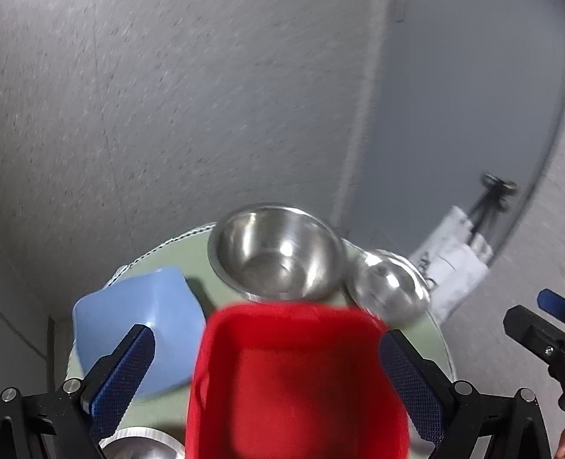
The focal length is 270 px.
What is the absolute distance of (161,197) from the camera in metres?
0.929

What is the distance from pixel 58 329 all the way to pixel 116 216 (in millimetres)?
1018

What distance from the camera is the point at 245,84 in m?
0.818

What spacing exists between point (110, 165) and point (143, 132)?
162 mm

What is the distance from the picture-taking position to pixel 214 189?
1.031 meters

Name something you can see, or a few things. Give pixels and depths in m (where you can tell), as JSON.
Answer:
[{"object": "white bag", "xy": [454, 270]}, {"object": "door", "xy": [458, 102], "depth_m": 0.615}, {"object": "pale green cloth", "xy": [195, 257]}, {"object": "red square dish", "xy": [299, 403]}, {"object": "blue square dish", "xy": [134, 318]}, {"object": "upright steel bowl", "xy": [277, 253]}]

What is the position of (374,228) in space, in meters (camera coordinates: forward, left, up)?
(1.099, -0.392, 0.008)

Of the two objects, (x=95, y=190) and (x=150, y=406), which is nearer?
(x=150, y=406)

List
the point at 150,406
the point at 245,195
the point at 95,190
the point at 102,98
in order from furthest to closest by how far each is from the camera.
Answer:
the point at 245,195 > the point at 95,190 > the point at 102,98 > the point at 150,406

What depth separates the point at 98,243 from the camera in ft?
2.890

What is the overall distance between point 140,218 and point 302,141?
2.391 ft

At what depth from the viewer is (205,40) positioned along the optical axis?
0.654 meters

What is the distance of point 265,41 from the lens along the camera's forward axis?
743 millimetres

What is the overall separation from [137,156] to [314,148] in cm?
72.8

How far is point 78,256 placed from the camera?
85.1cm

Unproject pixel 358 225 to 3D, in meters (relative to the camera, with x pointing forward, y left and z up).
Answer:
(1.180, -0.345, 0.019)

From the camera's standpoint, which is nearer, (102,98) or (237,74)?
(102,98)

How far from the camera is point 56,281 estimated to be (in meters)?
0.840
